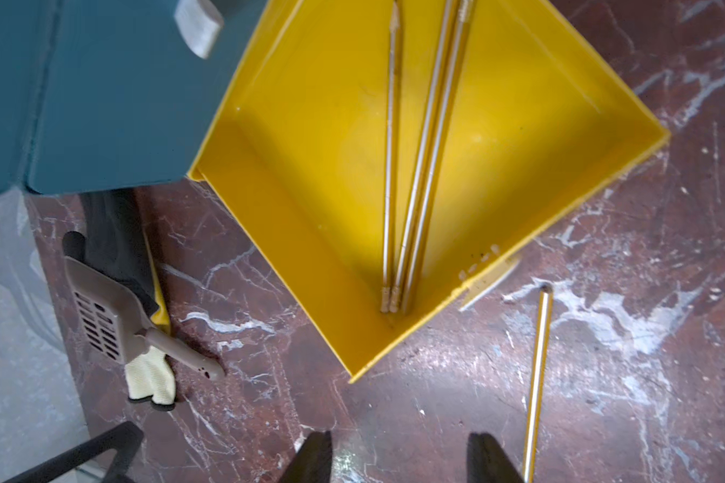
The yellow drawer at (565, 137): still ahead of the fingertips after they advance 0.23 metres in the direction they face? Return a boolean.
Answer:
False
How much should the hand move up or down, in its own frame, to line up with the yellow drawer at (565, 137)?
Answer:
Up: 4.6 centimetres.
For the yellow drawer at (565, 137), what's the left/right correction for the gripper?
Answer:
Right: 8.7 centimetres.
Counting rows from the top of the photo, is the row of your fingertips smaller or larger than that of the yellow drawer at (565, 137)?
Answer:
Larger.
